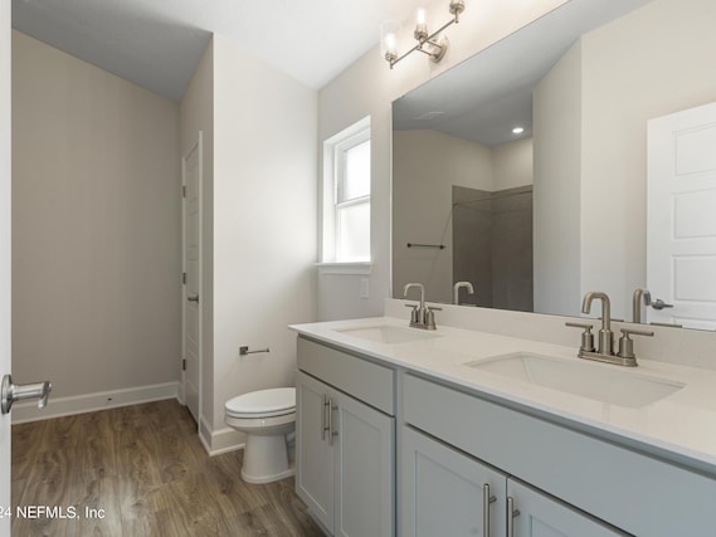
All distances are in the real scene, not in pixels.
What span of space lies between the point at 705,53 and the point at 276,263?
2334mm

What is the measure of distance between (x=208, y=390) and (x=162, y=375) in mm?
1207

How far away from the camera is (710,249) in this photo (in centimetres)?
101

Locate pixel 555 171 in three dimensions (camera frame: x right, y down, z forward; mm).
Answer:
(701, -343, 1412)

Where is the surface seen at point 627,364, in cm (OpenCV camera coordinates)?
(73, 26, 108)

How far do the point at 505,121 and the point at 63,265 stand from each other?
11.1 feet

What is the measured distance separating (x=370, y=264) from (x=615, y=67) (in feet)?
4.80

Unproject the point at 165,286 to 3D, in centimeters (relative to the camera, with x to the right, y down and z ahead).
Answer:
(-169, 15, 360)

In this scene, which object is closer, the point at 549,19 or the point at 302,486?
the point at 549,19

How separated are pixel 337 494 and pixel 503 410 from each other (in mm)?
892

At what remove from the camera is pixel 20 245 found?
3.08 meters

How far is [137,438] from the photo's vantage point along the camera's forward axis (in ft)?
9.03

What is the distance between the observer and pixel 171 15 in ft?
8.04

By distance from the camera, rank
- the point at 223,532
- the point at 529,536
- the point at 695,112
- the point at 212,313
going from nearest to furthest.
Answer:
the point at 529,536, the point at 695,112, the point at 223,532, the point at 212,313

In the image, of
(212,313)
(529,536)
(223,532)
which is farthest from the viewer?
(212,313)

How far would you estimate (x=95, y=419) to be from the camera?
311 cm

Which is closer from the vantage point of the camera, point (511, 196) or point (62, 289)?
point (511, 196)

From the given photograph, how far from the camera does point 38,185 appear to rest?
10.3ft

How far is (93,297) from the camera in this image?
333cm

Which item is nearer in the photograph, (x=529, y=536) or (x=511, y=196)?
(x=529, y=536)

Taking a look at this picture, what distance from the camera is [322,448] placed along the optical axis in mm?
1624

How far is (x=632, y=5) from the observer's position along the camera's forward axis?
3.82 ft

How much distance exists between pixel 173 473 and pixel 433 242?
6.28 ft
